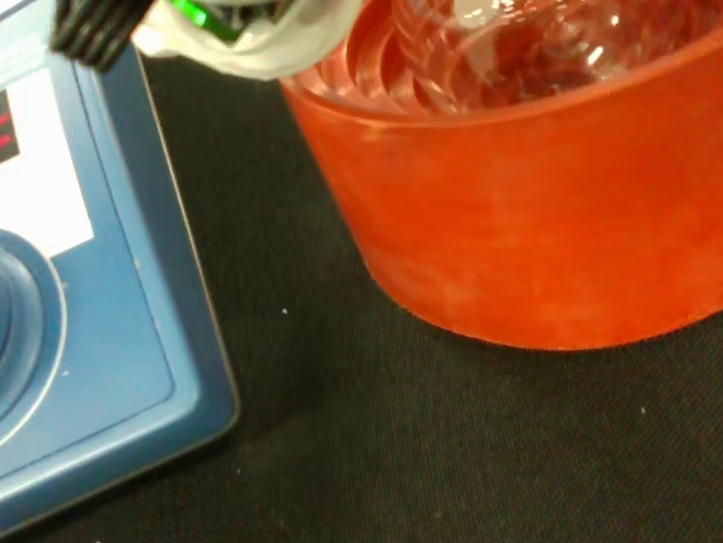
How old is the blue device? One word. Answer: Unknown
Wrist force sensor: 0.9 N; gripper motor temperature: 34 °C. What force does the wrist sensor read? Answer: The wrist force sensor reads 0.9 N.
How much distance separates the camera from the point at 447,192, in mm? Leave out the unit. Answer: 111
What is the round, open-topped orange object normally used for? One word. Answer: Holding
how far away is the point at 214,449 from the camera in this shot
Answer in mm. Leave out the unit. Answer: 141
How far is the spot at 539,27 from me, looking through this camera, in mm? Leave out the unit. Answer: 133
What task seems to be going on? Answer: Possibly handling something in the orange container
